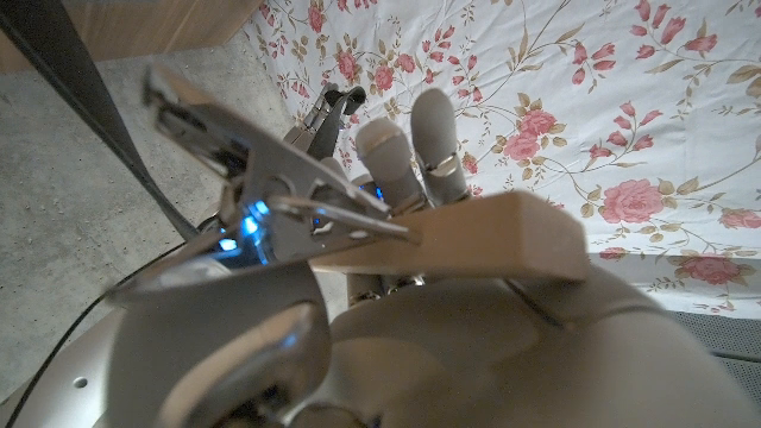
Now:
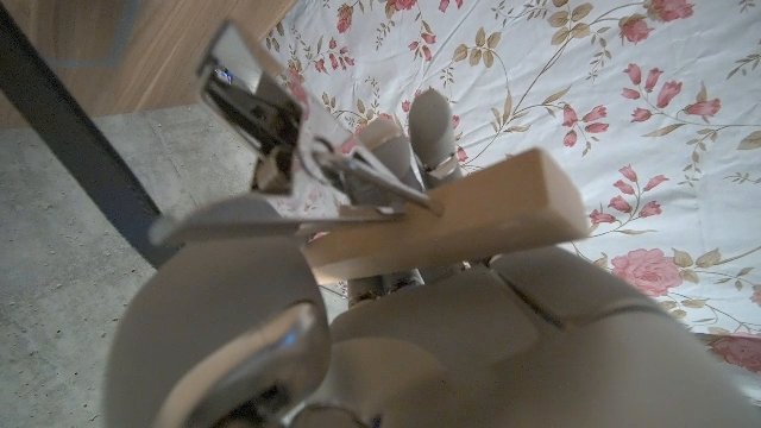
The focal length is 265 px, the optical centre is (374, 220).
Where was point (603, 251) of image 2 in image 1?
[598, 183]
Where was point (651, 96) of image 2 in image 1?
[656, 33]
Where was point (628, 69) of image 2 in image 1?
[639, 5]
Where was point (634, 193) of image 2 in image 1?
[631, 127]
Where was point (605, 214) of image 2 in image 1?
[604, 148]
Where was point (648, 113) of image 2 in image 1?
[652, 50]
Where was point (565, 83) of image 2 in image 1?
[579, 21]
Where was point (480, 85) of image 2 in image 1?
[499, 23]
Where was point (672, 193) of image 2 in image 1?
[664, 126]
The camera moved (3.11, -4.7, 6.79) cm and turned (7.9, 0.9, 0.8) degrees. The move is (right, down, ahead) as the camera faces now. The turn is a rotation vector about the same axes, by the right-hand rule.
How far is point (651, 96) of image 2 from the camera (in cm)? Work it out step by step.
Same point in image 1: (656, 33)
Lens distortion: small, but non-square pixels can throw off triangulation
Estimated depth ≈ 33.8 cm
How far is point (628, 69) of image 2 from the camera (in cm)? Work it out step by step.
Same point in image 1: (639, 5)
Lens distortion: small, but non-square pixels can throw off triangulation
Estimated depth ≈ 33.8 cm
